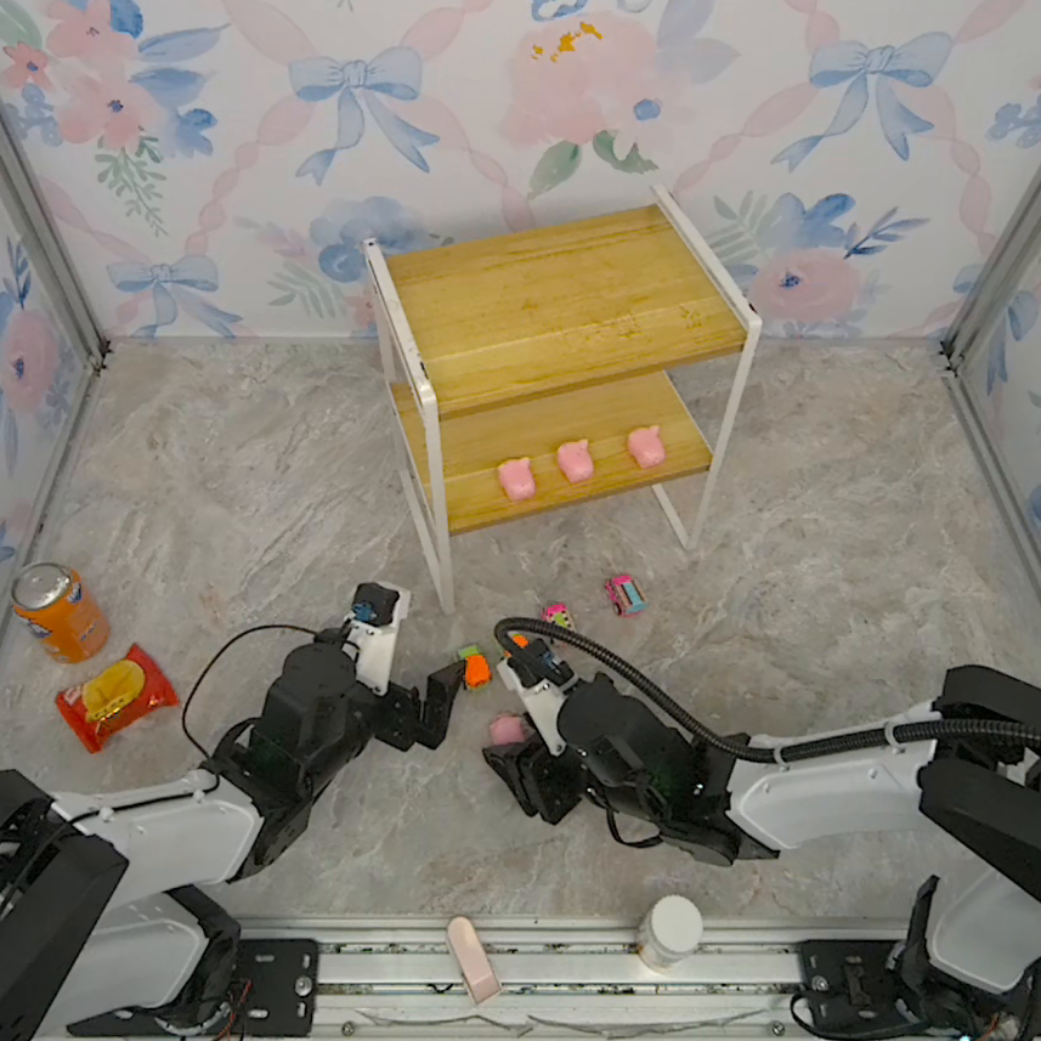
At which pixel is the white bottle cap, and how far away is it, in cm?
(672, 929), 71.6 cm
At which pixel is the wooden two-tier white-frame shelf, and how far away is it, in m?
(533, 369), 0.749 m
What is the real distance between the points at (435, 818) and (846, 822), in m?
0.40
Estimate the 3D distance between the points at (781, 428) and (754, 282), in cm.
19.7
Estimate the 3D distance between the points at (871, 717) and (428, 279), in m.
0.62
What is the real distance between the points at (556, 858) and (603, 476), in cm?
35.5
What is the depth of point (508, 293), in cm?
80.9
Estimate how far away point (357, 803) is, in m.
0.85
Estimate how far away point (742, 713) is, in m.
0.91
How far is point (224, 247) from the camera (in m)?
1.14
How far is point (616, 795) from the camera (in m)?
0.72
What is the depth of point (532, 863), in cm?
82.4
